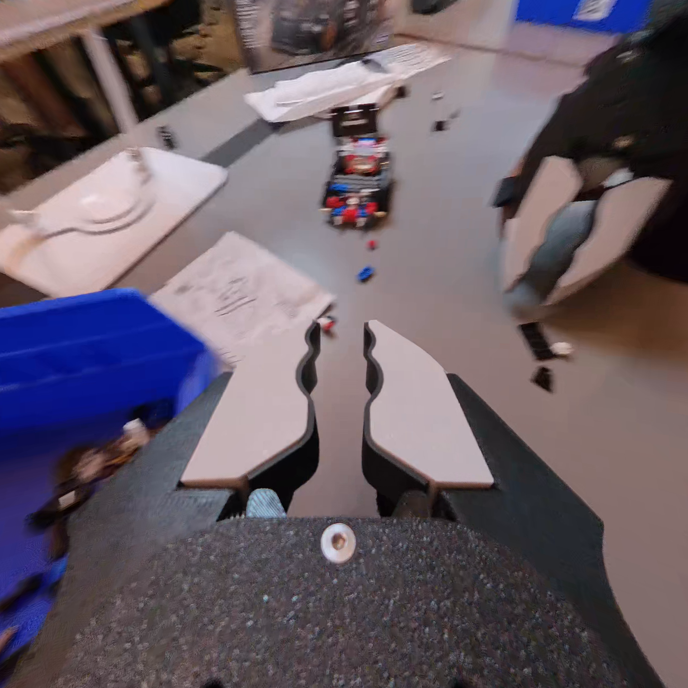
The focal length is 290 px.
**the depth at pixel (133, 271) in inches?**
Around 11.2 inches.

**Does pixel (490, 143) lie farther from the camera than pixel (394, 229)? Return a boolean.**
true

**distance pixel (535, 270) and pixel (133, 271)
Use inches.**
Straight line: 15.2 inches.

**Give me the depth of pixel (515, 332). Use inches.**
Pixel (515, 332) sits about 9.4 inches away.

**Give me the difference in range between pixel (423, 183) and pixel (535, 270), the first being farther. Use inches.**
Looks like 2.6 inches.

